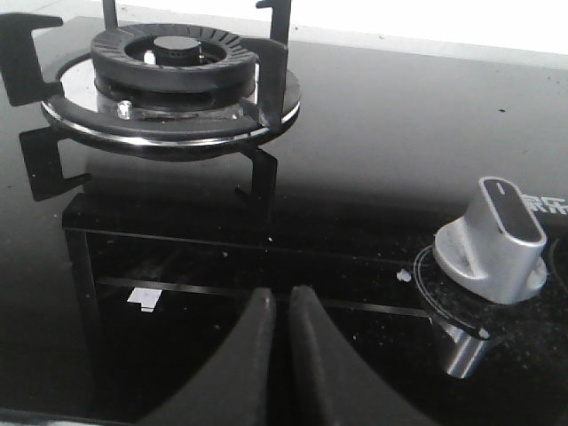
The camera is separated from the point at (198, 153) by 25.7 centimeters.
The z-distance from the camera to the point at (271, 47) is 23.5 centimeters.
From the camera's viewpoint, the closer of the point at (277, 86) and the point at (198, 39) is the point at (277, 86).
